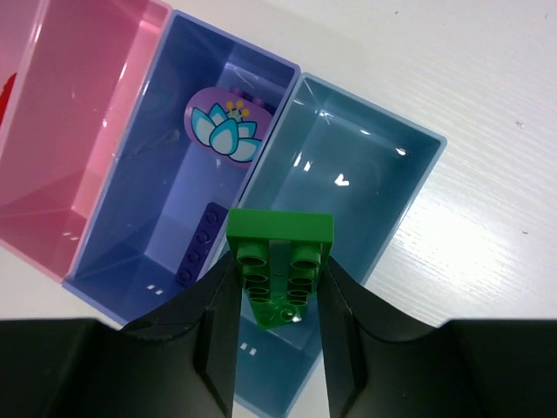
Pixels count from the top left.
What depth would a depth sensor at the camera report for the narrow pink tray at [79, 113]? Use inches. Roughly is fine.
approx. 9 inches
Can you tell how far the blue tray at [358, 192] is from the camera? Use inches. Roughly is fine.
approx. 9 inches
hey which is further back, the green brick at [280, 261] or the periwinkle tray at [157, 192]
the periwinkle tray
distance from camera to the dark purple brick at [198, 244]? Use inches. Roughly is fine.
approx. 10 inches
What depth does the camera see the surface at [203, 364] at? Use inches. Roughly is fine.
approx. 3 inches
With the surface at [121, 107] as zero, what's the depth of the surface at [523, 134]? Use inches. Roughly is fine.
approx. -2 inches
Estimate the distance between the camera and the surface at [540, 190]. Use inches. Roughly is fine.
approx. 8 inches
